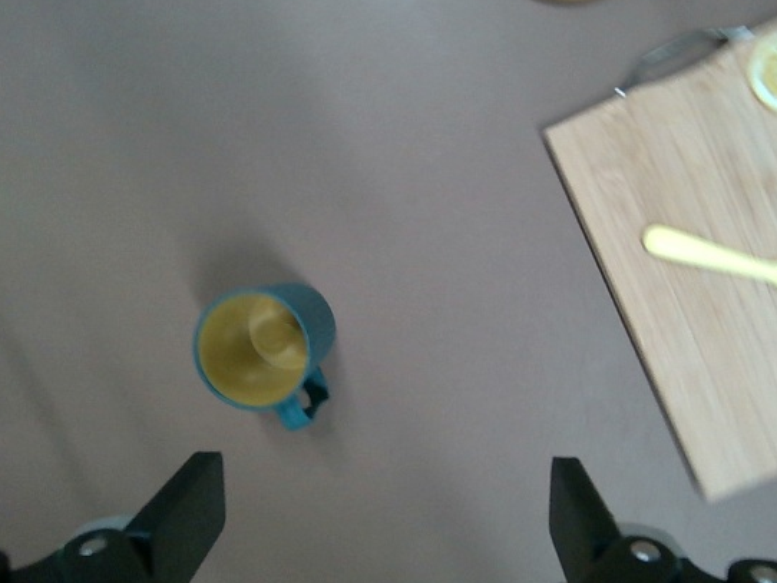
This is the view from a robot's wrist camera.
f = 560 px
Of the left or right border of the picture, which does the mug sit away from?
Right.
To slide the mug toward the handle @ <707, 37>, which way do I push it, left or right, from the camera's view?
Right.
After spinning the image a half circle, would the handle lie right or left of centre?
Left.
Rotating the image by a full turn, which half holds the wooden cutting board @ <764, 378>, right or left?
Right.
